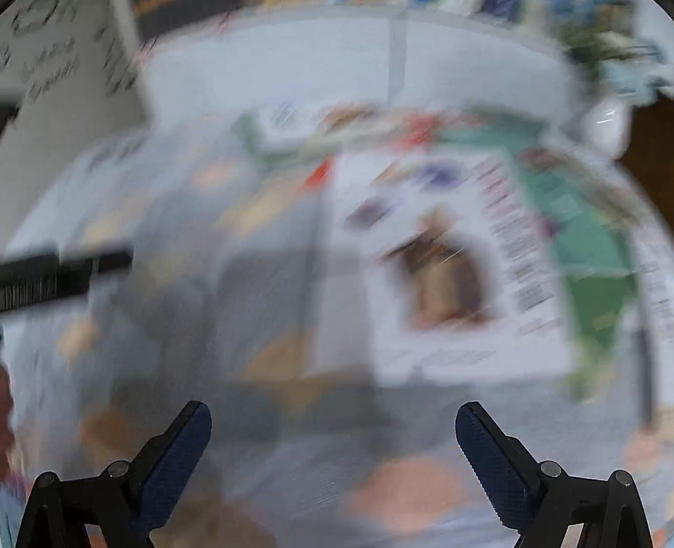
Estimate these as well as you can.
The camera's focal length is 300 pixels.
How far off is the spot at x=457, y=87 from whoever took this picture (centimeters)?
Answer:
around 44.2 cm
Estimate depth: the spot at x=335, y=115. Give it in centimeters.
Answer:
around 41.2 cm
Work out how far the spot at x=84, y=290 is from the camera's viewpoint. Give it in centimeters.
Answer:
around 10.2 cm
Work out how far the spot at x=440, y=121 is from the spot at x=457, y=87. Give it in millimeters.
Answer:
around 146 mm
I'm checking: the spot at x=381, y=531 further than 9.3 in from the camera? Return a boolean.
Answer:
false
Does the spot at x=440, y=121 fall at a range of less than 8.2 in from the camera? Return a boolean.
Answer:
false
